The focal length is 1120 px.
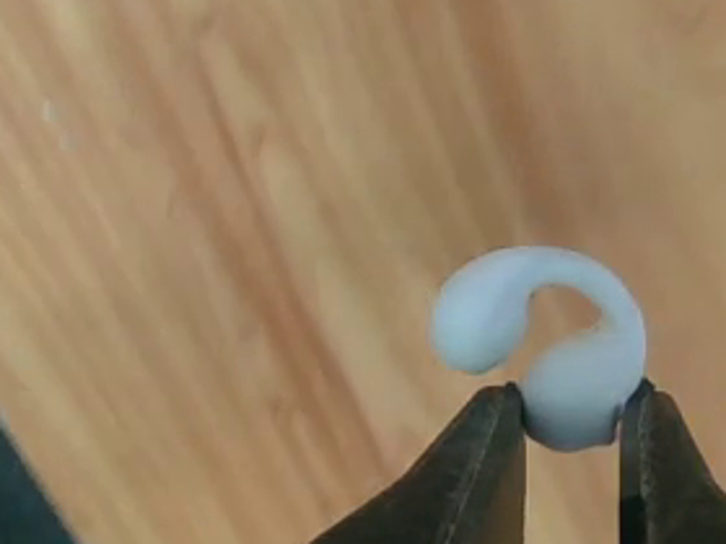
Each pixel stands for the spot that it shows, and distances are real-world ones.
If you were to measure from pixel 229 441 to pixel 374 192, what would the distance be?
6.6 centimetres

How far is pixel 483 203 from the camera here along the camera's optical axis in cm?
24.0

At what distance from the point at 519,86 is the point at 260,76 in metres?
0.052

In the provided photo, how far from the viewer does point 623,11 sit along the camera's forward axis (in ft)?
0.739

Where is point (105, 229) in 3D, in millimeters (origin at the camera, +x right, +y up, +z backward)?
(-50, 9, -241)

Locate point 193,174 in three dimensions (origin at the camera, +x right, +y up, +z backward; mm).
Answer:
(-33, 20, -237)

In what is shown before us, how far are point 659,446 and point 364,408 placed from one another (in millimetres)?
151

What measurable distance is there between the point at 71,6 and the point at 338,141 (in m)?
0.055

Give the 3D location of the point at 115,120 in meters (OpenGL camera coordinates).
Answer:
(-0.047, 0.030, -0.233)

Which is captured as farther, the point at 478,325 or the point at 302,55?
the point at 302,55

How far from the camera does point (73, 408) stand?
0.255 m

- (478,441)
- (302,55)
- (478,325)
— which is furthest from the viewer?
(302,55)

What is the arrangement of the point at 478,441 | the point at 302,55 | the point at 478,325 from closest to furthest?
the point at 478,441 < the point at 478,325 < the point at 302,55

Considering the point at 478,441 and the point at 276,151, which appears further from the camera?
the point at 276,151

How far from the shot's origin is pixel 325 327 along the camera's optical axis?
25.0cm

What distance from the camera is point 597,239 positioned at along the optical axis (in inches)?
9.59

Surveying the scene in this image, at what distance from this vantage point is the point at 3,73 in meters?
0.229

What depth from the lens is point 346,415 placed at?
258 millimetres

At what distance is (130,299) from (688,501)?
0.171 meters

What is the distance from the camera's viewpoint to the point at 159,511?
265 mm

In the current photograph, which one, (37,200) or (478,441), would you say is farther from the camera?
(37,200)

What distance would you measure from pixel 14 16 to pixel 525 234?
0.108 meters

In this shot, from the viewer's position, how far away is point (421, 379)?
0.836 ft
